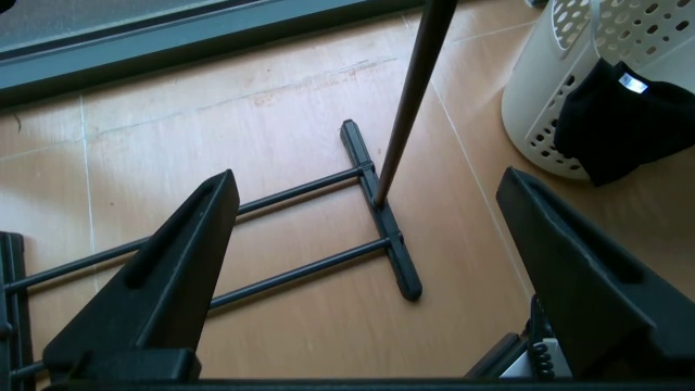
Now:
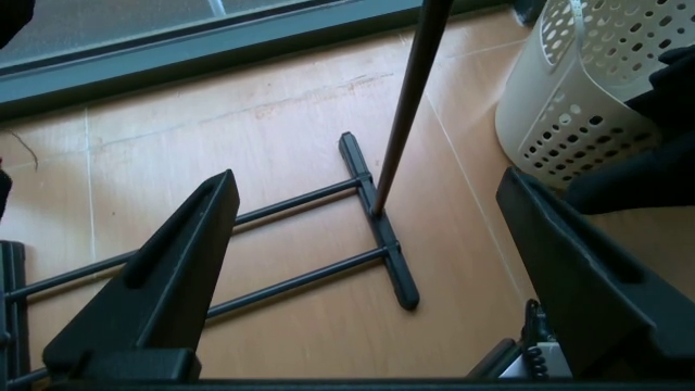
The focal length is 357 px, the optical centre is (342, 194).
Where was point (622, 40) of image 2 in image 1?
[637, 22]
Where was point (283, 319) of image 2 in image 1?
[285, 311]
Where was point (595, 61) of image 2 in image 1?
[607, 44]
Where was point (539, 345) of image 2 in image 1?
[544, 341]
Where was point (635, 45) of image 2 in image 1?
[651, 27]
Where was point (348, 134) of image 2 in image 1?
[349, 121]
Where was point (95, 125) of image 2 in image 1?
[90, 113]
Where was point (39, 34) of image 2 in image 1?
[29, 18]
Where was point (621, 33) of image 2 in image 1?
[636, 14]
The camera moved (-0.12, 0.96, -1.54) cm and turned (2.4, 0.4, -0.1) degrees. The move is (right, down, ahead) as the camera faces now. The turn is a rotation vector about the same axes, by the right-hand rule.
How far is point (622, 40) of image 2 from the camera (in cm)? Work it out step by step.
Match in image 1: (637, 22)
Lens distortion: small
With the camera's turn undone = (637, 22) rotated by (-2.4, -0.4, 0.1) degrees = (628, 41)
Parallax in x = 628 - 622 = 6 px, too small to triangulate
Depth ≈ 75.3 cm
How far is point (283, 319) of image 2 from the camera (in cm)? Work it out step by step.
Match in image 1: (285, 311)
Lens distortion: small
With the camera's turn undone = (285, 311) rotated by (-2.4, -0.4, 0.1) degrees = (281, 328)
Parallax in y = 328 - 319 = 9 px, too small to triangulate
Depth ≈ 68.1 cm
